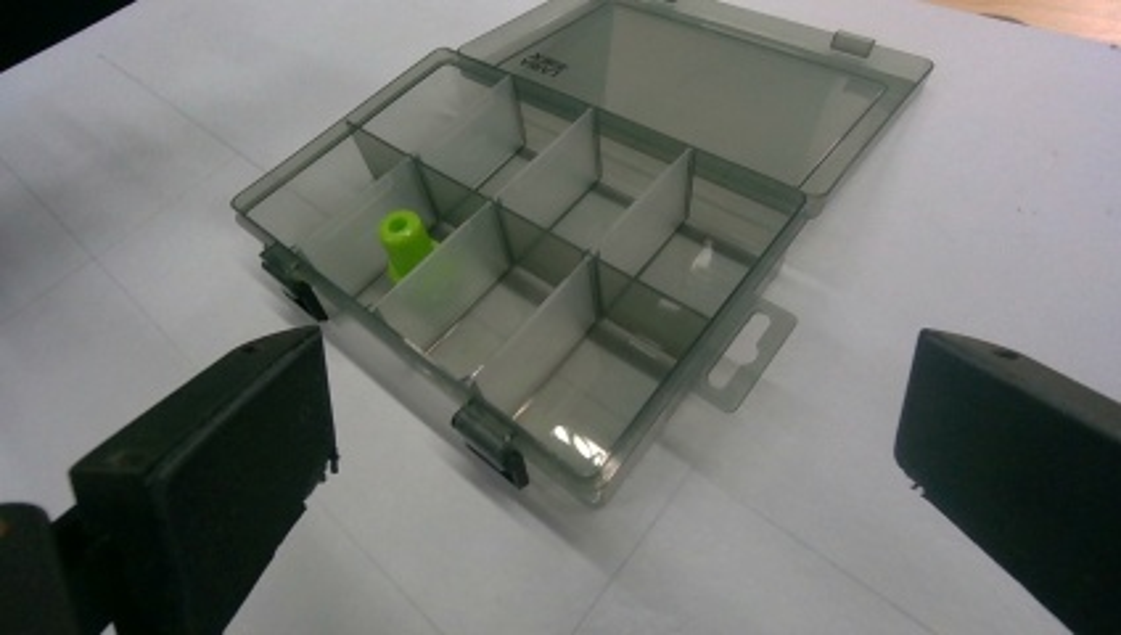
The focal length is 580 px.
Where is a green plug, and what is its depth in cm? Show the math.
Location: (405, 242)
Endpoints: (389, 253), (422, 219)
Apparent size = √((422 - 389)² + (253 - 219)²) = 47 px
True size ≈ 1.9 cm
Depth = focal length · true size / apparent size = 580 · 1.9 / 47 = 23.4 cm
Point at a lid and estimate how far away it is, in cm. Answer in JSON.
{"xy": [773, 91], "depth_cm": 29.8}
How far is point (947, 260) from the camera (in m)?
0.231
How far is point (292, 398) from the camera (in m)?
0.077
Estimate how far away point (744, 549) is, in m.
0.183
